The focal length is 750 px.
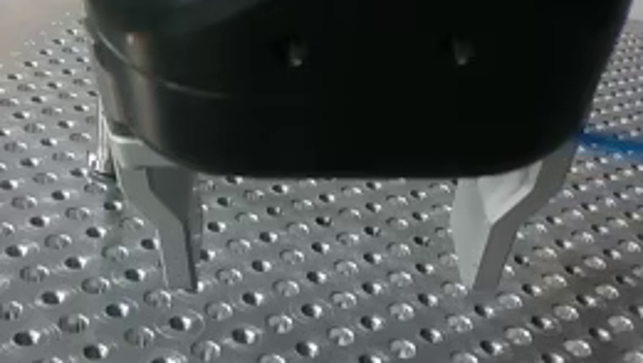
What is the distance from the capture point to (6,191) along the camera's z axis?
27.4 centimetres

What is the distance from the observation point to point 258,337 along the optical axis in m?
0.230

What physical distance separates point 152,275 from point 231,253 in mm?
32

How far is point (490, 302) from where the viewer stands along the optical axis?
0.888ft

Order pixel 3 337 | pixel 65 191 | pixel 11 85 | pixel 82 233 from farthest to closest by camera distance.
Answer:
1. pixel 11 85
2. pixel 65 191
3. pixel 82 233
4. pixel 3 337

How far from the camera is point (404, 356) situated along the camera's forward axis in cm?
23.7

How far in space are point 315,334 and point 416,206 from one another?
0.107 metres

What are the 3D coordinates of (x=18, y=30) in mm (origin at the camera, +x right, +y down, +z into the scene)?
(-171, -85, 423)

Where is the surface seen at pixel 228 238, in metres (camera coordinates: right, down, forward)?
(-0.034, 0.021, 0.275)

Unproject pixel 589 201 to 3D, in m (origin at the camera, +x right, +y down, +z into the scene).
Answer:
(0.125, 0.010, 0.362)

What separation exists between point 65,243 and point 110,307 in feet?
0.130

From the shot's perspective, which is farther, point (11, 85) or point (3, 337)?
point (11, 85)

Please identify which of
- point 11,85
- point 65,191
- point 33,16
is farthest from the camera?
point 33,16

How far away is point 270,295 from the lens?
0.249 m

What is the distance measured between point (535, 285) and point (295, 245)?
0.301 feet

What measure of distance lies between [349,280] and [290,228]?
3.7 cm

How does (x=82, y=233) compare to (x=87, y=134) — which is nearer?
(x=82, y=233)

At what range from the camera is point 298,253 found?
0.276m

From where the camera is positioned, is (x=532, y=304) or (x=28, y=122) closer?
(x=532, y=304)

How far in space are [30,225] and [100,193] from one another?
0.111 feet

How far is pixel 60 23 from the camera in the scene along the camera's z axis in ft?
1.463

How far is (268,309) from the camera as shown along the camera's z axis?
242 millimetres

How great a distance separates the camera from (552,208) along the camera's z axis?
0.347 meters
